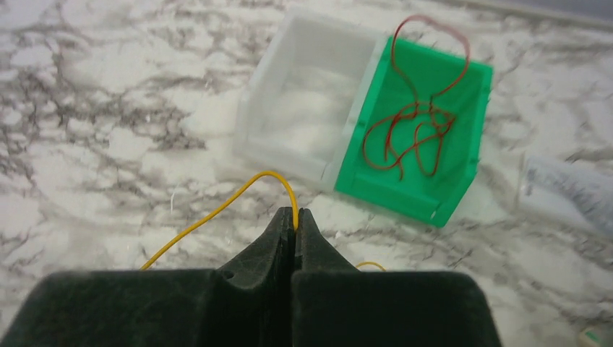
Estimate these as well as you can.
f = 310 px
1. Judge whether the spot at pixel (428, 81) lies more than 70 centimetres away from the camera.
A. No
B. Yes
A
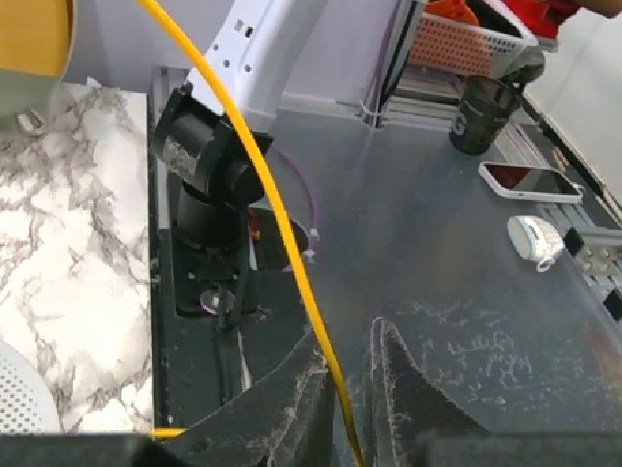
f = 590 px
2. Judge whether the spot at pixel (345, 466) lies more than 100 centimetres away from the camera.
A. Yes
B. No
B
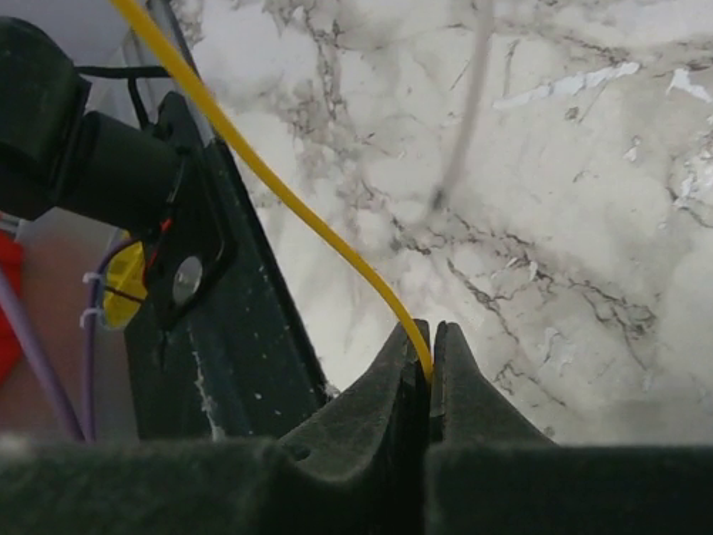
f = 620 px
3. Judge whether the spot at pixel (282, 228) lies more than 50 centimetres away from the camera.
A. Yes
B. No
B
